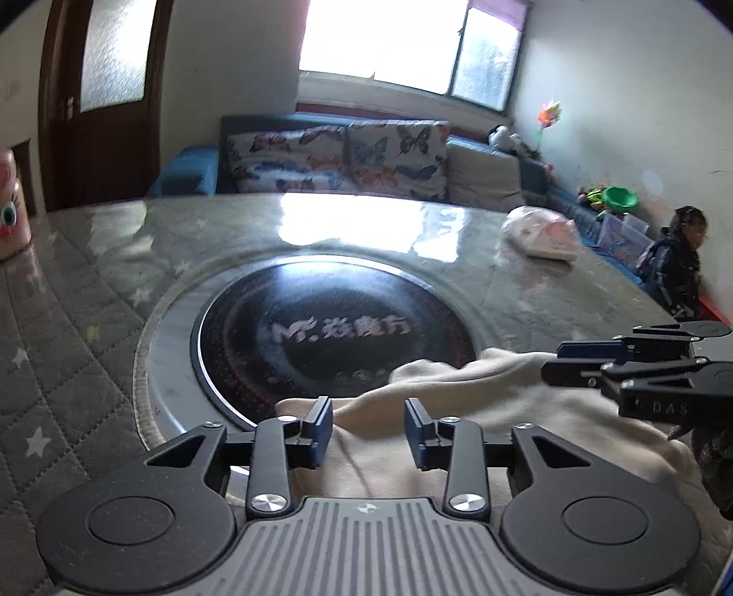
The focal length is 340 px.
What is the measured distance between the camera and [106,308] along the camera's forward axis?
234 mm

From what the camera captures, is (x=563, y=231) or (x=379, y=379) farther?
(x=563, y=231)

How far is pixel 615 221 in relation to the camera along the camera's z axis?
165.2 centimetres

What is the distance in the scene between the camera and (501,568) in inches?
1.61

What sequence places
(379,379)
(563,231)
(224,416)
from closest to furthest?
(224,416), (379,379), (563,231)

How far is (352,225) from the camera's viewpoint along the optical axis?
44.7 centimetres

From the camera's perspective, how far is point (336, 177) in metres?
1.581

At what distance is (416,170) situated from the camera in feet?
5.855

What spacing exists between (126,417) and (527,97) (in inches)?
136.37

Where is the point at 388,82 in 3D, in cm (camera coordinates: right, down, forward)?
(15.3, -190.0, 220.5)

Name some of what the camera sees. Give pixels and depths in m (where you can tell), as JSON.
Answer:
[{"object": "seated child", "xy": [677, 266]}, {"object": "black round hob", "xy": [330, 330], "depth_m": 0.270}, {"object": "sofa", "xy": [339, 160], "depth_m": 1.642}, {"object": "cream-coloured garment", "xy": [458, 404], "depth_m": 0.200}, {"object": "table", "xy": [92, 284], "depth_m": 0.255}, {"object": "pink-white packet", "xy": [542, 234], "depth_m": 0.471}]

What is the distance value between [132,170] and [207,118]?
59.6 cm

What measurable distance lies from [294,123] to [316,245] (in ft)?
5.094

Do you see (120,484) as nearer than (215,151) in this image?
Yes

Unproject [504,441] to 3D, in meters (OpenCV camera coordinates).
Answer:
(0.041, 0.036, 0.093)

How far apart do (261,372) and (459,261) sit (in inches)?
11.41

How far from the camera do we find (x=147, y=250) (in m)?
0.321

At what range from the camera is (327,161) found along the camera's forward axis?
161.1 cm
